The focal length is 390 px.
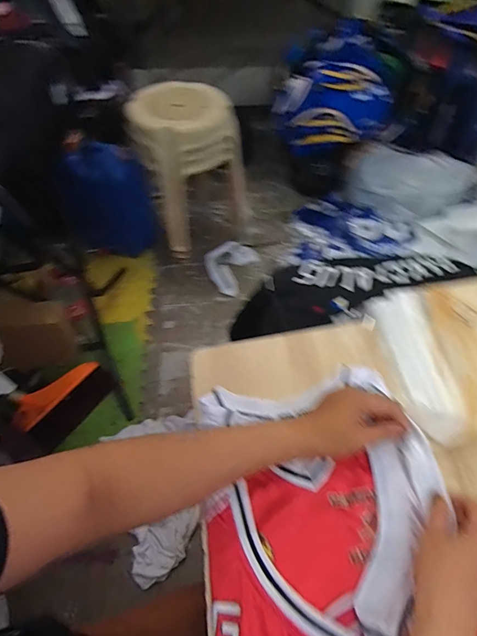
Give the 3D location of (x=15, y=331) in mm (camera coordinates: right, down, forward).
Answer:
(-560, 35, 982)

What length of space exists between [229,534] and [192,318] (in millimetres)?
1020

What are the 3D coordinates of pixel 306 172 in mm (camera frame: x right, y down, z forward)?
(297, -632, 1683)

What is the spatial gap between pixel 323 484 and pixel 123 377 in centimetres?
92.4

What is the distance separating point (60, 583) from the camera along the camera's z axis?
2.938 ft

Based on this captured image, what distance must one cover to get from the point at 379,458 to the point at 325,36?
4.735ft

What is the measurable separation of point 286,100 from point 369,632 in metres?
1.490

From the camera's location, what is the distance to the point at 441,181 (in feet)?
4.947

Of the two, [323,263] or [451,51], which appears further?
[451,51]

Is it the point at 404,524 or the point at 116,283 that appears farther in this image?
the point at 116,283

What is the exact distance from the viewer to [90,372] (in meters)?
1.168

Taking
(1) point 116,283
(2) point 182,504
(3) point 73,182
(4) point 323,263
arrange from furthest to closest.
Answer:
(1) point 116,283 → (3) point 73,182 → (4) point 323,263 → (2) point 182,504

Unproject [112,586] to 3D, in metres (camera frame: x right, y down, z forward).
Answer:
(-0.298, 0.633, 0.915)

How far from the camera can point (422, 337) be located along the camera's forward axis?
50.6cm

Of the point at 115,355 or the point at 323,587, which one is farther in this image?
the point at 115,355

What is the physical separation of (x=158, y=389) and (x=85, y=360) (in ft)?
0.814

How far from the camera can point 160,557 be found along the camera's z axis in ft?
3.091

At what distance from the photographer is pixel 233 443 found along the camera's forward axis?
1.282ft

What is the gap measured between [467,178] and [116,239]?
1408 mm

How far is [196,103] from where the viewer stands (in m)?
1.230

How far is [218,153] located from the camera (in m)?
1.244

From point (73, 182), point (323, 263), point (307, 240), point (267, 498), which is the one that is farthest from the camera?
point (307, 240)

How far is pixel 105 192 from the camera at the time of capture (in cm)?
133.9
